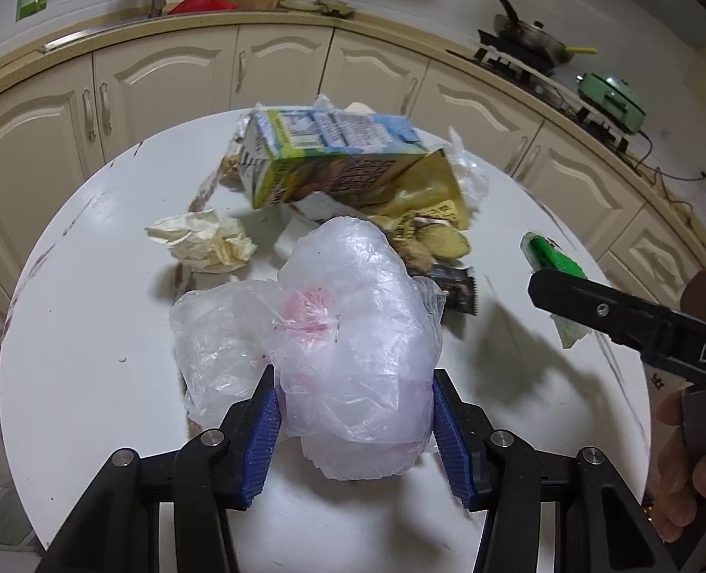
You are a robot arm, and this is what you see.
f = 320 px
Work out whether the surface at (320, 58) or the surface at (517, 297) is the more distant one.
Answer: The surface at (320, 58)
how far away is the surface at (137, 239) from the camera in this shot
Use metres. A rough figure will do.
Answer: 0.24 m
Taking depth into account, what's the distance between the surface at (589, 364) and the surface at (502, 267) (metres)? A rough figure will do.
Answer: 0.15 m
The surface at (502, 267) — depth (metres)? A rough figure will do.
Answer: 0.33 m
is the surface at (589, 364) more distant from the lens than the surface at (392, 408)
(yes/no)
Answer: Yes
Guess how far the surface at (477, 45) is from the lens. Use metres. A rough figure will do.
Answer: 0.87 m
